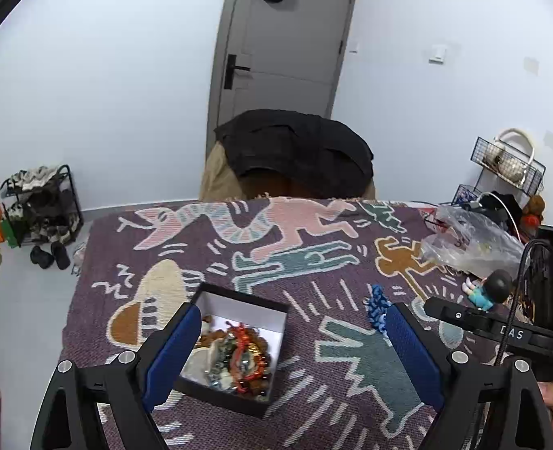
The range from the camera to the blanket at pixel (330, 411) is 20.7 centimetres.
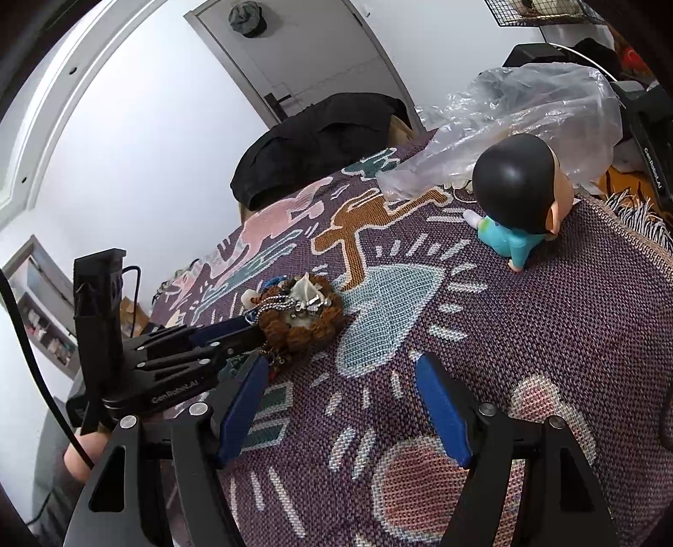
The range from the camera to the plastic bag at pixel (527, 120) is 12.9 centimetres.
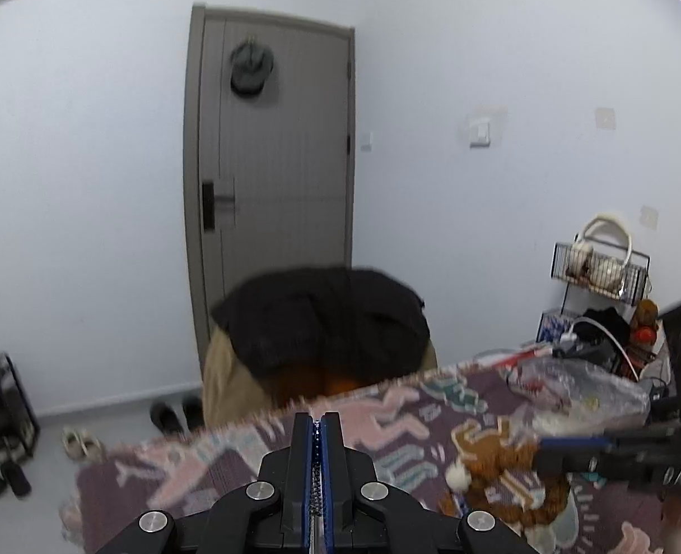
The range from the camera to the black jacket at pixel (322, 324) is 72.7 centimetres.
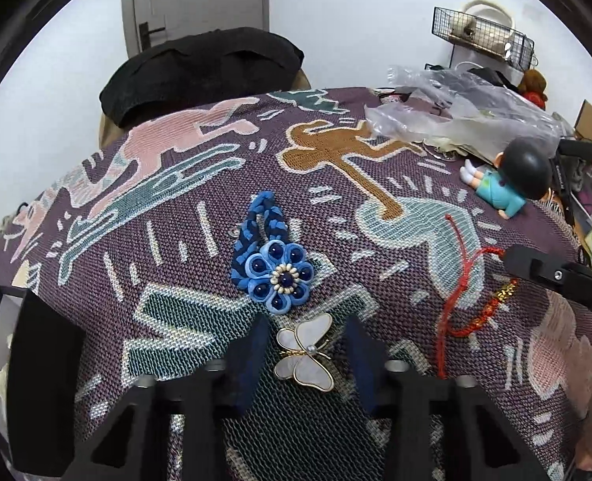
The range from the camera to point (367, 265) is 15.0 centimetres.
